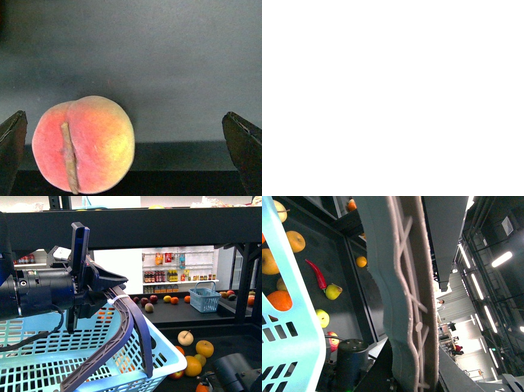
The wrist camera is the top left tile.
**Question:** How far laterally do the gripper fingers have to travel to be aligned with the peach @ column 83, row 143 (cm)?
**Answer:** left 2.2

**Question:** Vertical misalignment, gripper frame, to the peach @ column 83, row 143: how much and which way (cm)?
**Answer:** down 6.3

**Question:** Along the gripper's forward direction, how far do the fingertips have left to the peach @ column 83, row 143 (cm)? Digits only.
**Answer:** 4.5

